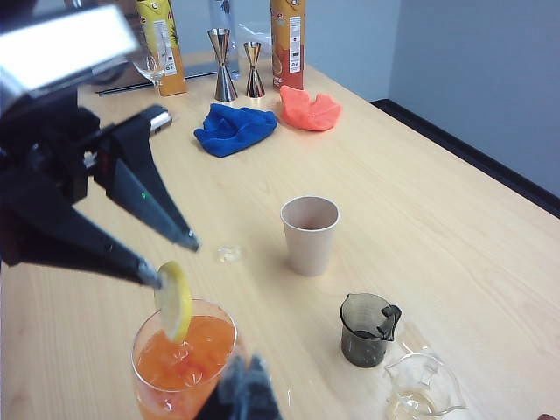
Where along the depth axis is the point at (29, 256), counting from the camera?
21.7 centimeters.

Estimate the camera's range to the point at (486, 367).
44.1 centimeters.

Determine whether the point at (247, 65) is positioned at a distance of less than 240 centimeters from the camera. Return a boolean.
True

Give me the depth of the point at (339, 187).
71.4 centimeters.

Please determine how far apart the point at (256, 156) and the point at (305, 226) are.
29.3 centimeters.

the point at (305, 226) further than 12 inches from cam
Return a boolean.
True

